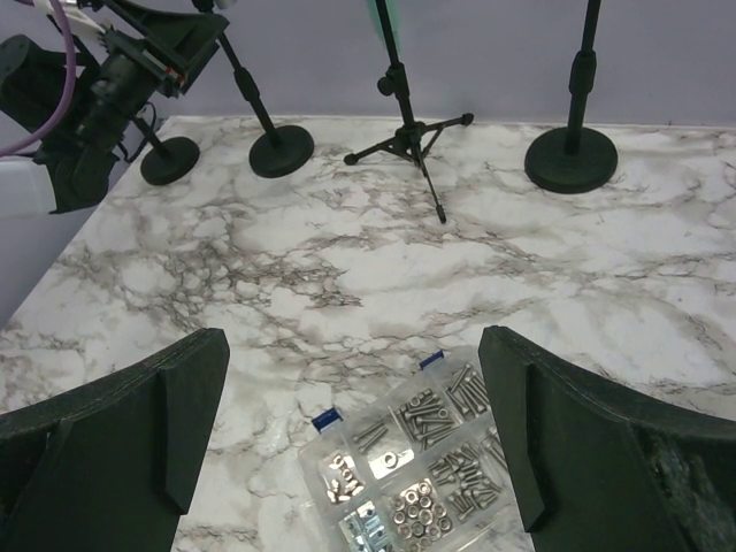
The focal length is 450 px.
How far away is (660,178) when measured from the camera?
0.53 m

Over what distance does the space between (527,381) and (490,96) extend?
24.25 inches

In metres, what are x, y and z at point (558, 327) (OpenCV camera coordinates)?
(0.194, 0.050, 0.466)

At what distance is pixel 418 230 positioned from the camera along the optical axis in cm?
58.2

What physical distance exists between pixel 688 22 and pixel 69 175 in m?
0.67

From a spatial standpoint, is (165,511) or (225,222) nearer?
(165,511)

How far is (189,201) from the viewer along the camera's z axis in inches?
28.84

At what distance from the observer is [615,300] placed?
0.47 m

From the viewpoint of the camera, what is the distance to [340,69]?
68.8cm

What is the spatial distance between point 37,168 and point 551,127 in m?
0.61

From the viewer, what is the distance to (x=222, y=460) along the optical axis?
0.48 meters

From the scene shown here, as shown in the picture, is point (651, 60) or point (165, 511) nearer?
point (165, 511)

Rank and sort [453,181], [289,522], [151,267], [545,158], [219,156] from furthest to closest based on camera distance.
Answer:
1. [219,156]
2. [151,267]
3. [453,181]
4. [545,158]
5. [289,522]

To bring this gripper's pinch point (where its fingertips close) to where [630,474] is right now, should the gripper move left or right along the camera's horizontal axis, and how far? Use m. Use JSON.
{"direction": "right", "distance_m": 0.043}

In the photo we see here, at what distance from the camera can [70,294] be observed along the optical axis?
68.2 centimetres

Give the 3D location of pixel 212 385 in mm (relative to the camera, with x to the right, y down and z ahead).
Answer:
(-47, 32, 134)

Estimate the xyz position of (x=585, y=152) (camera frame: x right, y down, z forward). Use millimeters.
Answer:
(268, -158, 560)

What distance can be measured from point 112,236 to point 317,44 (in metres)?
0.45

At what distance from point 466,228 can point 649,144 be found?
0.842ft

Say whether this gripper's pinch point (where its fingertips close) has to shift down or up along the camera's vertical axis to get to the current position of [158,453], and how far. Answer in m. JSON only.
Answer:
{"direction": "down", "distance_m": 0.019}

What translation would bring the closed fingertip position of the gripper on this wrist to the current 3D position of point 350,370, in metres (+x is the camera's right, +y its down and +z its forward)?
(-0.017, 0.082, 0.350)

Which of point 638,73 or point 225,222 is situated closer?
point 638,73

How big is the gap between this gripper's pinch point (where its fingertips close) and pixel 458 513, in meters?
0.32

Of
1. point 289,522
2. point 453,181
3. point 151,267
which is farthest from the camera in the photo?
point 151,267

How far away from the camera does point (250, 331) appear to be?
56.2cm

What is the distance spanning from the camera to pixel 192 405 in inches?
4.69

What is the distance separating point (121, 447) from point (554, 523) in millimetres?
88
